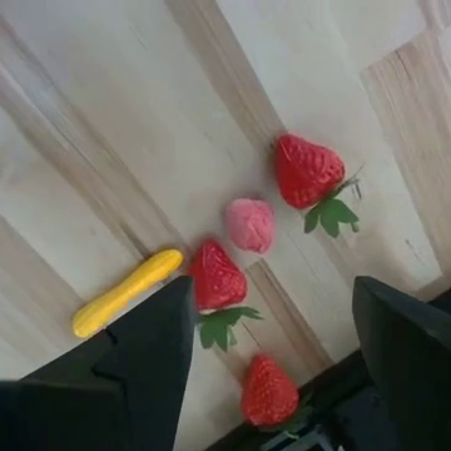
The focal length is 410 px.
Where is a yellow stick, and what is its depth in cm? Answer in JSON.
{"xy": [90, 318], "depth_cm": 20.2}
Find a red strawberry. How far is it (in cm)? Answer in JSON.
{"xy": [268, 402], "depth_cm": 22.7}
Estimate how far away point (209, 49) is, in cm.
17.8
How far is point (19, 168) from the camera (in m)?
0.177
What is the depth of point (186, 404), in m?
0.246
